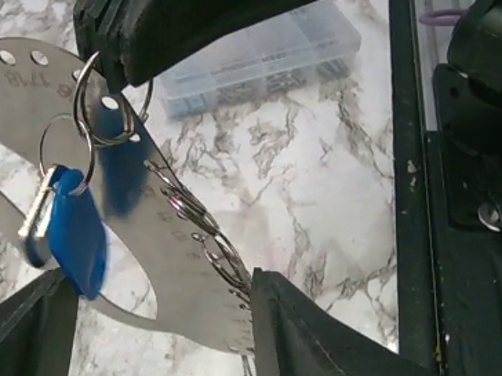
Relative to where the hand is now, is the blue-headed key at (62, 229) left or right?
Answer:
Left
